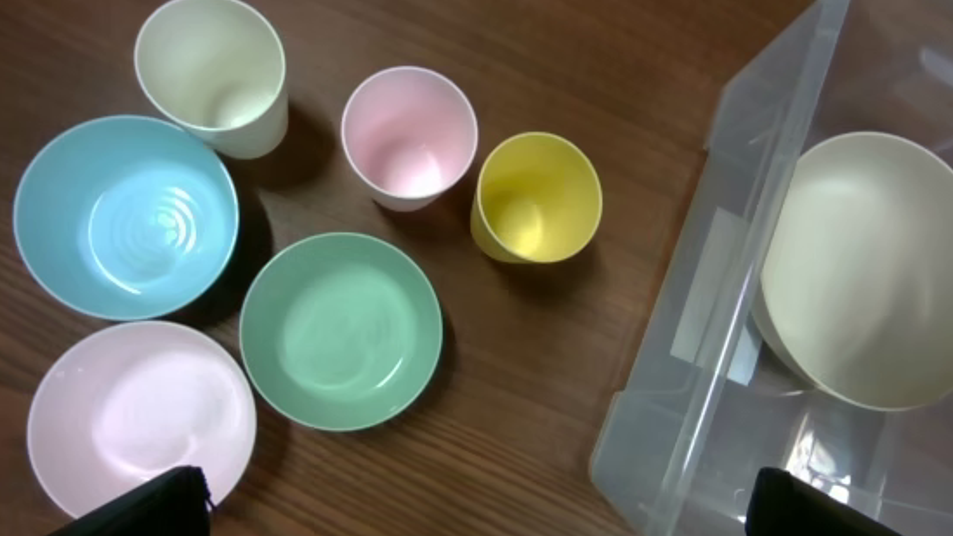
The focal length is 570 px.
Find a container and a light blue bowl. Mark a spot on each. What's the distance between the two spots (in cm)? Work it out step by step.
Container: at (903, 59), depth ≈ 37.6 cm
Light blue bowl: at (127, 198), depth ≈ 36.1 cm
Offset in the image plane ≈ 52.2 cm
Depth offset = 37.6 - 36.1 = 1.5 cm
Straight-line distance = sqrt(offset in the image plane^2 + depth offset^2) = sqrt(52.2^2 + 1.5^2) = 52.2 cm
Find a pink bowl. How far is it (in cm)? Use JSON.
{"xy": [143, 410], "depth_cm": 35.3}
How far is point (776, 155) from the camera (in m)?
0.30
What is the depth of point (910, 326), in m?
0.41
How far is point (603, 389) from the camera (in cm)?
41.1
